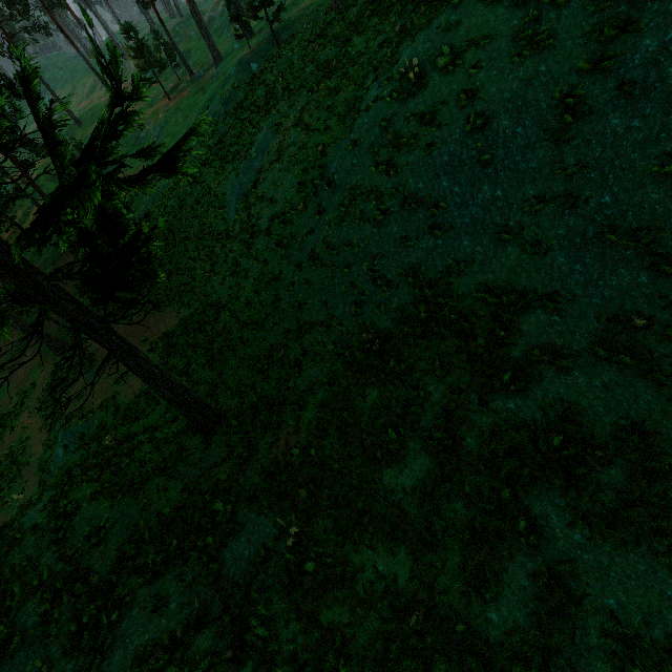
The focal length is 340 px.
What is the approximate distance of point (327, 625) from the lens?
21.2 ft

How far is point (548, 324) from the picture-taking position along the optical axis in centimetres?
851

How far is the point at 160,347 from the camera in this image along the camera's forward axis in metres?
21.1

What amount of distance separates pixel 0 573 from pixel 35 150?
126 ft

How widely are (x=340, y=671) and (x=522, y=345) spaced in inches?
306

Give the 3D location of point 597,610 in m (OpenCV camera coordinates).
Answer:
(4.17, 4.37, 5.34)

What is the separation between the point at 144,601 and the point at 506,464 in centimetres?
942

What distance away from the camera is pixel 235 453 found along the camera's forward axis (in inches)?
477

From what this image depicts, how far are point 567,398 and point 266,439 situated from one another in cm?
891

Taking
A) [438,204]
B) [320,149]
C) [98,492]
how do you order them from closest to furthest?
[438,204], [98,492], [320,149]

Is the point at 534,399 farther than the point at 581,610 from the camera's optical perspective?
Yes

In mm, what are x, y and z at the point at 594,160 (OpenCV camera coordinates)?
(6445, -4380, 8367)

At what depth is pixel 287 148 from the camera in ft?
63.1

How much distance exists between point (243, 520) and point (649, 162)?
44.6 feet

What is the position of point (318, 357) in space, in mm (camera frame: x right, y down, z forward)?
(-638, 793, 12383)

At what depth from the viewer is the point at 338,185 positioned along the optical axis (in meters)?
14.6

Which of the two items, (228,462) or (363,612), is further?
(228,462)

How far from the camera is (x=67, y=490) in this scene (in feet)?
41.1

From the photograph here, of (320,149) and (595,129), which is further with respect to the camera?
(320,149)

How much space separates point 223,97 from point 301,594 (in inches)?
1481

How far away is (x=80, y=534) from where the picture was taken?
10.4 metres

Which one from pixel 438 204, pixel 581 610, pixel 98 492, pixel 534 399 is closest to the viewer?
pixel 581 610

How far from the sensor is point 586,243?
844 cm
